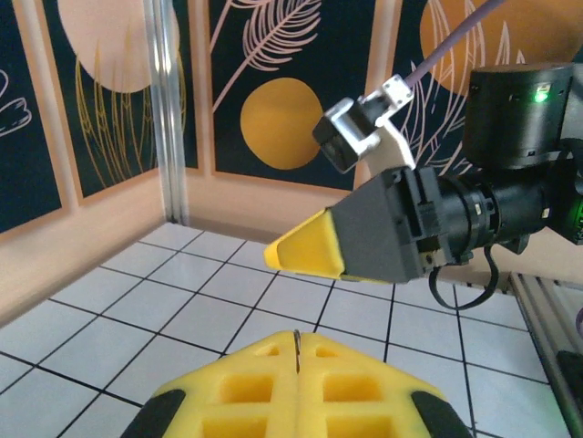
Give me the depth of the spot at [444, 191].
~237 mm
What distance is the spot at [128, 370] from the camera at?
~433 mm
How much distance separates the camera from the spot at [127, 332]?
~490 mm
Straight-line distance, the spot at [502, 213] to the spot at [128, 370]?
~431 mm
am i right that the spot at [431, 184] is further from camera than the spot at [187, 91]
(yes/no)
No
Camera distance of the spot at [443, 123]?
~628 mm
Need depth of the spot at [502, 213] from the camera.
~237 mm
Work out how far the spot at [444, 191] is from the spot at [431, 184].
~38 mm
